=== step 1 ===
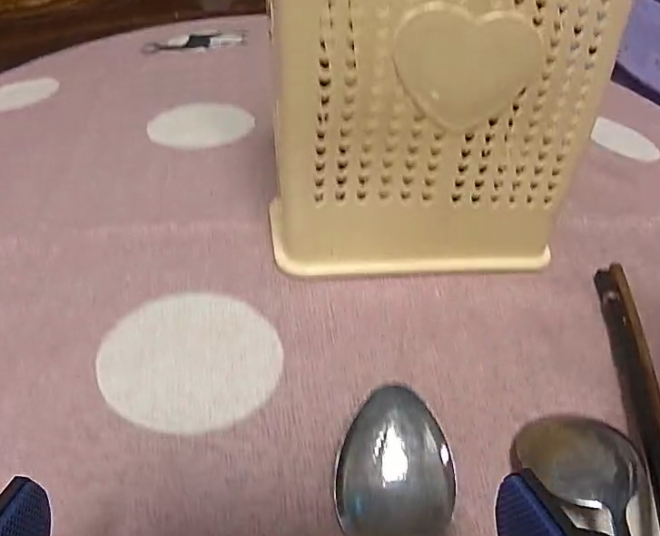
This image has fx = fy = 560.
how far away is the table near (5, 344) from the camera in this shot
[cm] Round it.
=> approx. 20 cm
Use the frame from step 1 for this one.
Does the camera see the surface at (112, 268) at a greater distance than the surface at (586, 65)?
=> yes
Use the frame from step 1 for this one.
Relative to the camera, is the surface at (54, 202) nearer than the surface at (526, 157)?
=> no
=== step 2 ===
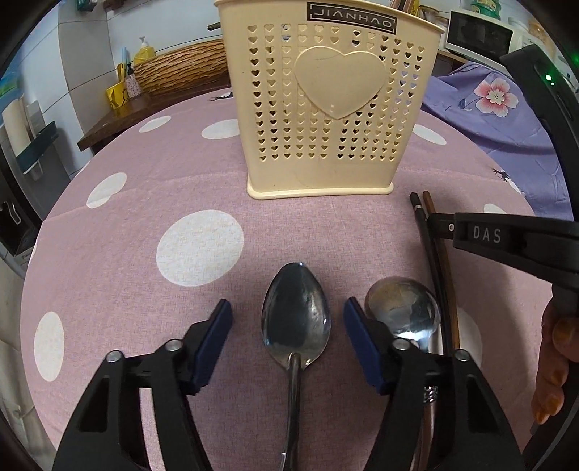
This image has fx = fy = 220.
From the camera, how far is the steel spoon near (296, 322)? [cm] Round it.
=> approx. 11 cm
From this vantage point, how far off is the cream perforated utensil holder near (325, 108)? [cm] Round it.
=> approx. 12 cm
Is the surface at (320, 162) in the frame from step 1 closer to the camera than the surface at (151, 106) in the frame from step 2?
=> yes
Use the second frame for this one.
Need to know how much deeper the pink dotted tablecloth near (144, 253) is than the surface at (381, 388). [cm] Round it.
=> approx. 9 cm
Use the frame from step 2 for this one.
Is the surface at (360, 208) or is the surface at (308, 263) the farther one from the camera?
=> the surface at (360, 208)
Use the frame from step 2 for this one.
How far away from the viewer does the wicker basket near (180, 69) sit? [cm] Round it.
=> approx. 41 cm
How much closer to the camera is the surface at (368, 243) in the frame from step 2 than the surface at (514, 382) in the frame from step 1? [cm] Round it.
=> 5 cm
